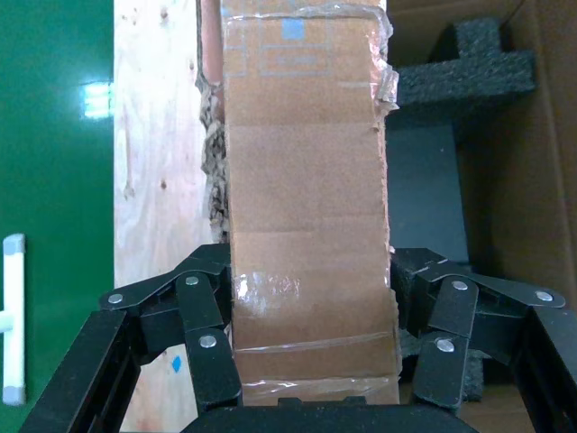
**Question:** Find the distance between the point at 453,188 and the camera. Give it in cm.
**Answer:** ~51.1 cm

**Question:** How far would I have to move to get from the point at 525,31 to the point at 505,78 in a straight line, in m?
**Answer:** ~0.049 m

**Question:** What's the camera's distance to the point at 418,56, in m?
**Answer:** ~0.435 m

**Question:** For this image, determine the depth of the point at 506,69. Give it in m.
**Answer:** ~0.357 m

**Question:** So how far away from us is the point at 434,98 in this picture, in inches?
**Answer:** ~14.3 in

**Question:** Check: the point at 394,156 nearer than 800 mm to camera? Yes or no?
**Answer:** yes

